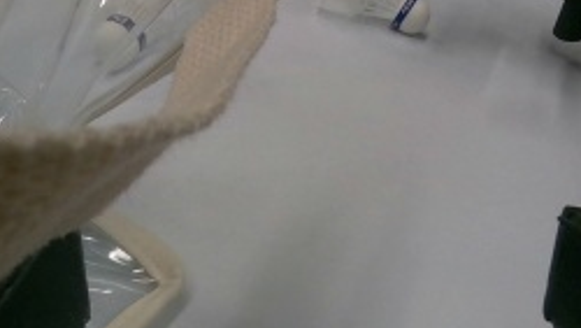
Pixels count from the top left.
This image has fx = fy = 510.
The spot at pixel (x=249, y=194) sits 22.3 cm from the camera.
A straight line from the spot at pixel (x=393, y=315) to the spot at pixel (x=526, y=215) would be 10.7 cm long.
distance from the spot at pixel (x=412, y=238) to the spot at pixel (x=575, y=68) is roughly 27.1 cm
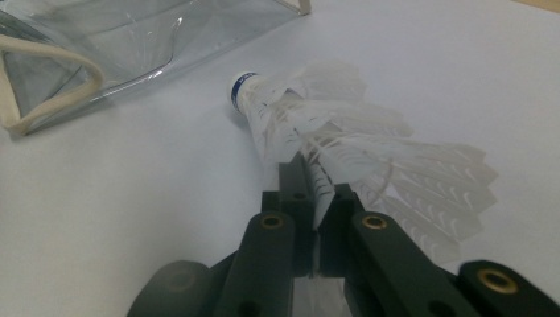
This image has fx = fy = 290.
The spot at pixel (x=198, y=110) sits 19.1 cm from the camera.
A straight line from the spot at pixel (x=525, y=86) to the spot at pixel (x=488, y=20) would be 8.2 cm long.
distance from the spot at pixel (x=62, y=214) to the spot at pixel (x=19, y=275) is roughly 3.1 cm
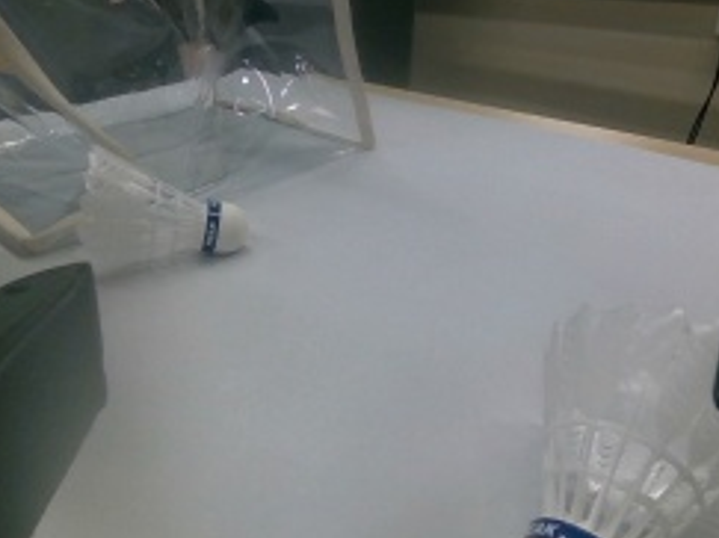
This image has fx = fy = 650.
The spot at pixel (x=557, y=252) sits 31.8 cm from the camera.
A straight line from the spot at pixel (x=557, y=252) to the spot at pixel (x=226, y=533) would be 21.0 cm long.
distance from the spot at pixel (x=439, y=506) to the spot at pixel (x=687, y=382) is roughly 7.5 cm
